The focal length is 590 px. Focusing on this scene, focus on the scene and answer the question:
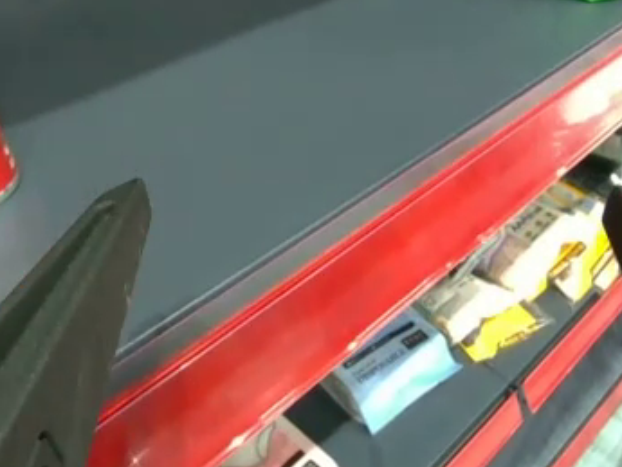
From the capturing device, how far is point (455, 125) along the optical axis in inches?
9.83

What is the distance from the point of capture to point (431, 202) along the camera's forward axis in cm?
23.2

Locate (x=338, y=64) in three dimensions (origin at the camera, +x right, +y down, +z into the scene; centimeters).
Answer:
(1.3, -8.4, 29.2)

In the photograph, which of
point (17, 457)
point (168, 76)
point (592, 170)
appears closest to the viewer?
point (17, 457)

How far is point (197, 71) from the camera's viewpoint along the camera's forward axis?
293 millimetres

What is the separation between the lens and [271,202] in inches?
8.66

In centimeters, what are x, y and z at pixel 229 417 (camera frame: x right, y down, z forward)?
(-2.6, 6.0, 19.3)

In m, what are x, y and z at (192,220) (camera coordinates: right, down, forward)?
(-0.043, -0.005, 0.216)

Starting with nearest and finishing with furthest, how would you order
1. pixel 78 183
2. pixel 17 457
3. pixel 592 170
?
pixel 17 457 → pixel 78 183 → pixel 592 170

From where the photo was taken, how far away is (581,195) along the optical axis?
0.743 m

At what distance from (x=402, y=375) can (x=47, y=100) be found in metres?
0.428

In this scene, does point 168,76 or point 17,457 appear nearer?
point 17,457

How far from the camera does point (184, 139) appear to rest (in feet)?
0.828

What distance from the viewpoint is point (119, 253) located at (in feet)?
0.371

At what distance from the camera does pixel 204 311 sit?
0.188 m

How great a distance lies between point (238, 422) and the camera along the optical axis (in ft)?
0.641

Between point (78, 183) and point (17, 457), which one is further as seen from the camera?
point (78, 183)

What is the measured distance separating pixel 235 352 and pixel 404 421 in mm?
447

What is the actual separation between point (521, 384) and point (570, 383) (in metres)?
0.451

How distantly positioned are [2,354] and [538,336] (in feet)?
2.139

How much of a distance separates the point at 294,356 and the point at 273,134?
0.097 meters

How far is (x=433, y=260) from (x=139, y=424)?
0.127 meters
